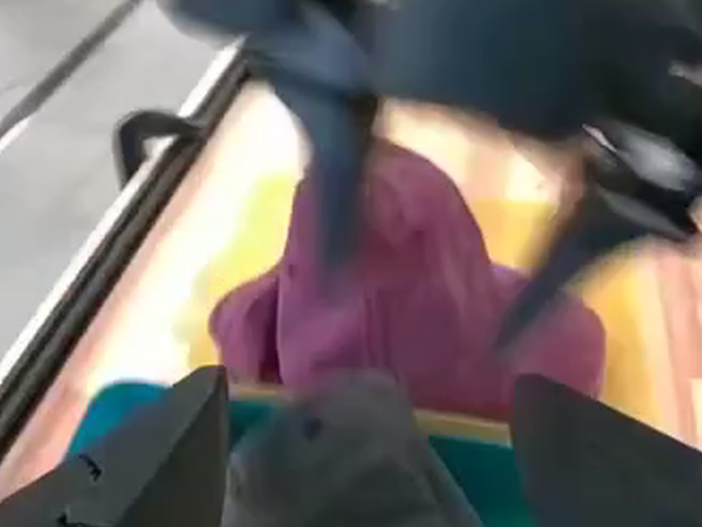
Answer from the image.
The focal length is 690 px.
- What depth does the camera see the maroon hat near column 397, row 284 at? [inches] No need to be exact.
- Around 14in.
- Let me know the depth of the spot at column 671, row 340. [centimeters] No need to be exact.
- Looks like 48cm.
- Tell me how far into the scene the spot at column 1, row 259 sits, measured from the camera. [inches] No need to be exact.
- Depth: 70in.
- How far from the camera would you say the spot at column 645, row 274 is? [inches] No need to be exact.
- Around 21in.
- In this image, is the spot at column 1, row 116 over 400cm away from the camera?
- No
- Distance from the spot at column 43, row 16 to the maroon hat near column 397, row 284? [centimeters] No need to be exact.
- approx 270cm
